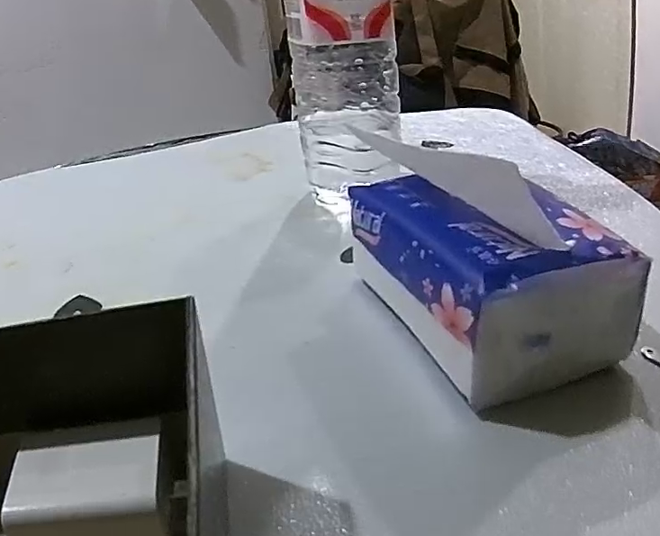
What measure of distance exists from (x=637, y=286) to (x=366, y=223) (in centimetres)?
12.0

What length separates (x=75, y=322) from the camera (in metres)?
0.196

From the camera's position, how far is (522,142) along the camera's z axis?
20.33 inches

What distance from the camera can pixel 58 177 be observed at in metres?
0.523

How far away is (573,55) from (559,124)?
0.246 meters

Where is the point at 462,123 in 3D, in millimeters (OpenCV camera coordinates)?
(116, -126, 566)

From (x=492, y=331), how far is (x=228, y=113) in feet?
3.367

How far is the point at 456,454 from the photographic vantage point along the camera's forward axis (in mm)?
227

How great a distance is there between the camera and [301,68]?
39.3cm

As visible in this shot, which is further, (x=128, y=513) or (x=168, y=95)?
(x=168, y=95)

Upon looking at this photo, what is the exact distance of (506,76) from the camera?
111.4 cm

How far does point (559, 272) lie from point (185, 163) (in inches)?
13.91

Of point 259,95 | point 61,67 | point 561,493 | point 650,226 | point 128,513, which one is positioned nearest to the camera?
point 128,513

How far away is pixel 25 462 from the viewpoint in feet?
0.623

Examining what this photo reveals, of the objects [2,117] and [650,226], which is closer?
[650,226]

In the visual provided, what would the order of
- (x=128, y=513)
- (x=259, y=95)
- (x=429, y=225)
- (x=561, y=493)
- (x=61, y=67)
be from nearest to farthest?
(x=128, y=513) < (x=561, y=493) < (x=429, y=225) < (x=61, y=67) < (x=259, y=95)

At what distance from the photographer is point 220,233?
39.9 centimetres

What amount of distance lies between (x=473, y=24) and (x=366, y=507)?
105.1cm

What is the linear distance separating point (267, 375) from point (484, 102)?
971mm

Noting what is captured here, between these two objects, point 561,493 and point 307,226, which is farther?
point 307,226

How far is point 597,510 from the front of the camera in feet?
0.659

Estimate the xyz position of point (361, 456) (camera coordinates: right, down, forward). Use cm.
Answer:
(1.2, 6.5, 22.8)

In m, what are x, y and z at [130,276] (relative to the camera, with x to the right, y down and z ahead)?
(-0.109, 0.003, 0.359)
